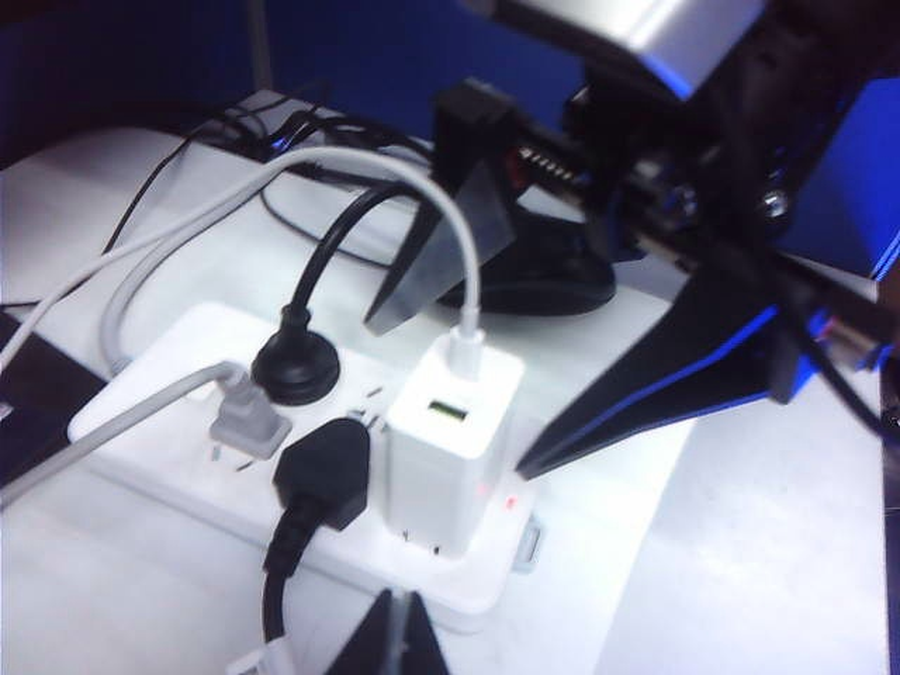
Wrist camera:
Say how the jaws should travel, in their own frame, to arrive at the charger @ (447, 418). Right 0.4 centimetres, down 4.0 centimetres, forward 9.9 centimetres
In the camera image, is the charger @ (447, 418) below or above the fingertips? Above
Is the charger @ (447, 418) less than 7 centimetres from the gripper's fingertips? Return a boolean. False
